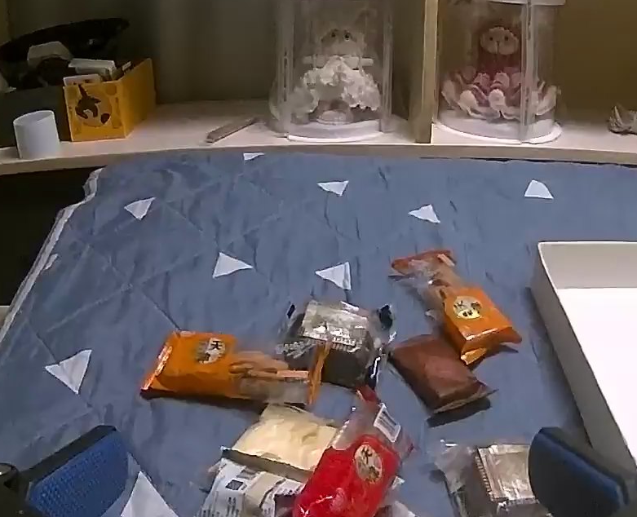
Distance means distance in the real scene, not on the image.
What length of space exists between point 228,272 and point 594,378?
1.084ft

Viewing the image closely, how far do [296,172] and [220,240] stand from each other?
164 mm

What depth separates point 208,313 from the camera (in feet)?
1.667

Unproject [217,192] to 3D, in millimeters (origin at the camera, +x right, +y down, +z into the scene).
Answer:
(-115, -75, 684)

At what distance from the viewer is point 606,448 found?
0.373 metres

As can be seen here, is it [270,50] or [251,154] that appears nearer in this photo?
[251,154]

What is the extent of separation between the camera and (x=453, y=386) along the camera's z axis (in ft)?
1.444

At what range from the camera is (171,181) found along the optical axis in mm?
708

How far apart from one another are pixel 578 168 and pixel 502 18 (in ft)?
0.794

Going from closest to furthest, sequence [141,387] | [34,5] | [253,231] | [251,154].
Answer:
[141,387]
[253,231]
[251,154]
[34,5]

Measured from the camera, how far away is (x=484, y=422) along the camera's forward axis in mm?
427

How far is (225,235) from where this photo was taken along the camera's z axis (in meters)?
0.610

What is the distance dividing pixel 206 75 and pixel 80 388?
73.3 centimetres

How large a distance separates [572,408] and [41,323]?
449 millimetres

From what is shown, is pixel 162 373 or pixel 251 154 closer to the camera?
pixel 162 373

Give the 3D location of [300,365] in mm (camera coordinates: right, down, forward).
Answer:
(-13, 75, 424)

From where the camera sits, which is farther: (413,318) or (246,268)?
(246,268)

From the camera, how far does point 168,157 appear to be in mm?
776

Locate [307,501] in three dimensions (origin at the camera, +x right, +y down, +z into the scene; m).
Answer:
(-0.006, 0.130, 0.307)

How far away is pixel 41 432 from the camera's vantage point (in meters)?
0.384

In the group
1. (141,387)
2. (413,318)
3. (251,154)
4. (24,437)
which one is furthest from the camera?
(251,154)

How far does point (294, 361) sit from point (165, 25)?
0.786 meters

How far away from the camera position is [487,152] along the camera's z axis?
793 mm
